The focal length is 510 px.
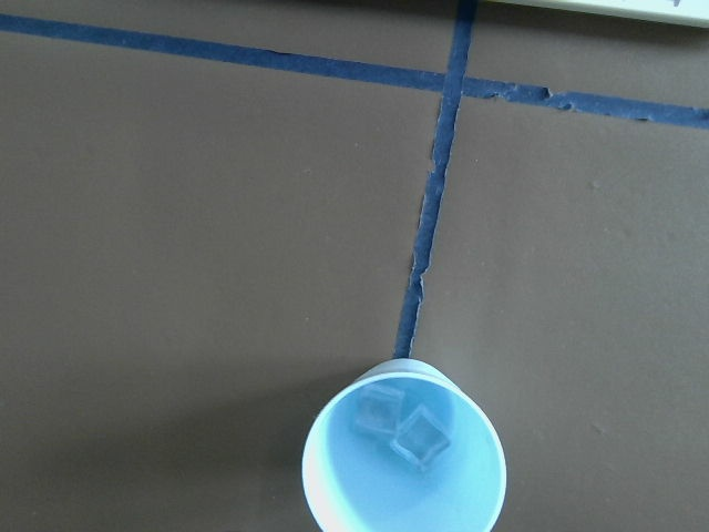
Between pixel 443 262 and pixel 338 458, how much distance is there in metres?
0.112

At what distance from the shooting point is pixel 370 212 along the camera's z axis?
10.87 inches

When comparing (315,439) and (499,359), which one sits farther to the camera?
(499,359)

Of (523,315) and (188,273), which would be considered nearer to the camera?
(523,315)

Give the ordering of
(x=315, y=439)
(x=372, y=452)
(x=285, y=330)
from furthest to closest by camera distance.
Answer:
(x=285, y=330), (x=372, y=452), (x=315, y=439)

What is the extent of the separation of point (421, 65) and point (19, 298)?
267 millimetres

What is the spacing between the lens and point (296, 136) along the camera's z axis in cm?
28.1

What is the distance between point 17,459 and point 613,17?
1.354 ft

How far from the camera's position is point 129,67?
29.2 cm

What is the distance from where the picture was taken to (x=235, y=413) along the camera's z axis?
28.6 cm

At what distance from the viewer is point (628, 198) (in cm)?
26.0

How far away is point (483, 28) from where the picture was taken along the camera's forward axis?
268 millimetres

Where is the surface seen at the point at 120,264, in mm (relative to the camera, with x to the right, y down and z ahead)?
(-135, 0, 294)

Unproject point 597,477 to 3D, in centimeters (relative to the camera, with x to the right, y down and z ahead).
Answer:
(12.5, 11.0, 26.4)

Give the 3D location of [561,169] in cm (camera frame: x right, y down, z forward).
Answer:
(10.6, -4.9, 26.4)

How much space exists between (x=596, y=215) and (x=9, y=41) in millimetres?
347

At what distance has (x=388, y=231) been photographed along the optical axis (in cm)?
27.5

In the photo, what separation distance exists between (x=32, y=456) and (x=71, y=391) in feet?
0.153

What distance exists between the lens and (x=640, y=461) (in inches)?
10.28

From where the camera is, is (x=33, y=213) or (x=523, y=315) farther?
(x=33, y=213)

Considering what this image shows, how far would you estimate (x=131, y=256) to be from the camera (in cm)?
29.3

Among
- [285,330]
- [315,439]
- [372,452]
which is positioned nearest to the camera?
[315,439]

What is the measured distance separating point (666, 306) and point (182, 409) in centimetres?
26.4
